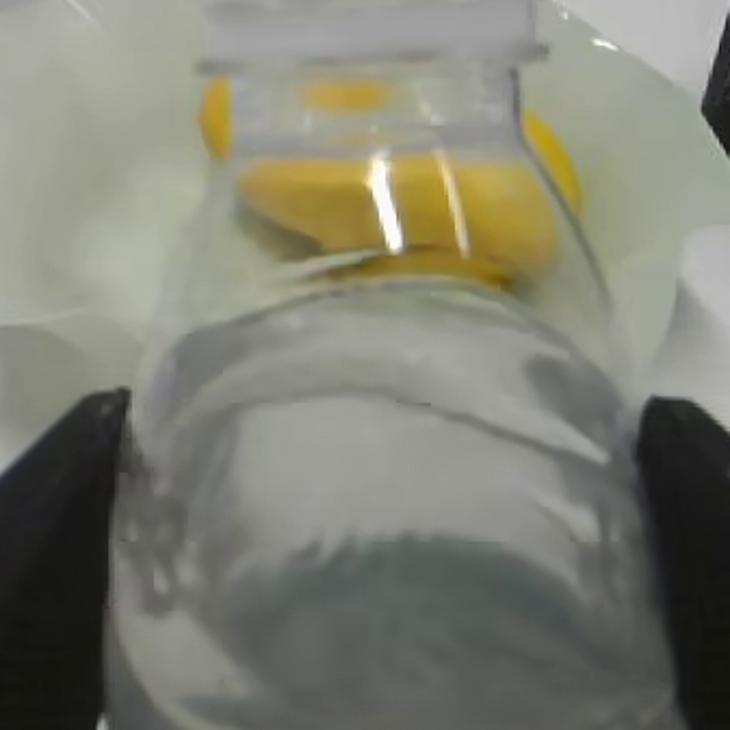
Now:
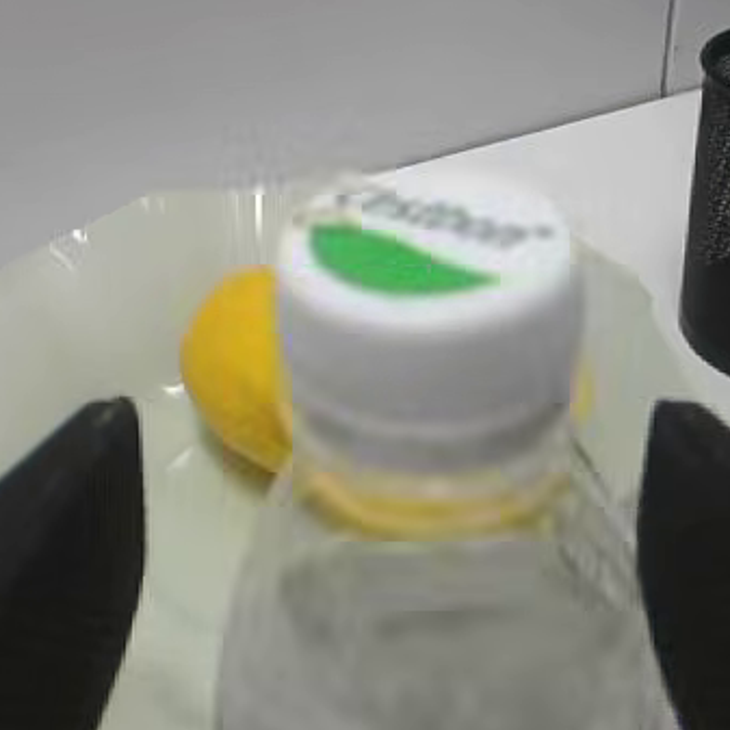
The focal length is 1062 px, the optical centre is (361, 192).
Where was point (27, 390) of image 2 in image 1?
[51, 105]
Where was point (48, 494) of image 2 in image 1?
on the gripper
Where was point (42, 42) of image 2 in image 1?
out of view
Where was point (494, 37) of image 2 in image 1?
out of view
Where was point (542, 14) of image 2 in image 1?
out of view
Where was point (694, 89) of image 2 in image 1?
out of view
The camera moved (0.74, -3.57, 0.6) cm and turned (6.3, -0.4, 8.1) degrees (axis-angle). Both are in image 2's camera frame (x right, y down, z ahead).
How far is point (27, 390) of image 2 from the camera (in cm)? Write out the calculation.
In image 1: (51, 105)
Lens distortion: small
Without the rotation = (51, 105) rotated by (-6.3, 0.4, -8.1) degrees = (58, 266)
Shift in y = 266 - 390 = -124 px
Pixels from centre = 266 - 192 = 74 px
Depth = (focal length · move down - pixels from centre · move ahead) / shift = (1062 · (-3.57) - 74 · 0.6) / (-124) = (-3791.34 - 44.4) / (-124) = -3835.74 / (-124) = 30.9 cm
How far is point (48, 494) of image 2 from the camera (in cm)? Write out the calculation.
In image 1: it moves with the camera, so can't triangulate
Depth ≈ 9.4 cm
